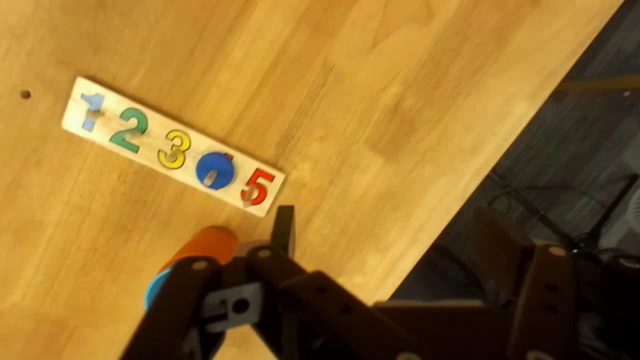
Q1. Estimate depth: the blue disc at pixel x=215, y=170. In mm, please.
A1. 366 mm

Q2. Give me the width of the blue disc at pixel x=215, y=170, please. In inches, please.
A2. 1.5 in

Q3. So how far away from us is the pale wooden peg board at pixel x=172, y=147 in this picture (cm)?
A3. 36.7 cm

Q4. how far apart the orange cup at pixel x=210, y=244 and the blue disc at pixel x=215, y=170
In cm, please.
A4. 7.3 cm

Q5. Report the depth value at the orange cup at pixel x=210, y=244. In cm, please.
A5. 35.6 cm

